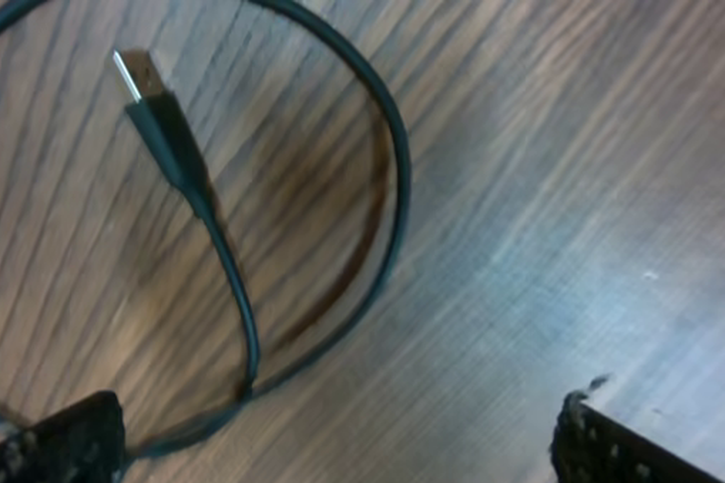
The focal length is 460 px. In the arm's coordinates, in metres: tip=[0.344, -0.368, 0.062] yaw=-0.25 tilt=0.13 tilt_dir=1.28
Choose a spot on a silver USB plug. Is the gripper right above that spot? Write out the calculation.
Silver USB plug: pixel (136, 66)
Going straight down, the gripper lands at: (341, 294)
Offset right in the picture ≈ -0.060 m
Offset up in the picture ≈ 0.072 m
Picture right, in the arm's axes = (cos(yaw), sin(yaw)) = (cos(-0.25), sin(-0.25)) = (0.969, -0.247)
Picture up, in the arm's axes = (-sin(yaw), cos(yaw)) = (0.247, 0.969)
Move = offset right × picture right + offset up × picture up = -0.060 × (0.969, -0.247) + 0.072 × (0.247, 0.969) = (-0.040, 0.085) m
Target = tip + move = (0.344, -0.368) + (-0.040, 0.085) = (0.304, -0.283) m
Length of the move = √((-0.040)² + 0.085²) = 0.094 m
Lined up (within 0.02 m)? 0.094 ≥ 0.02, so no
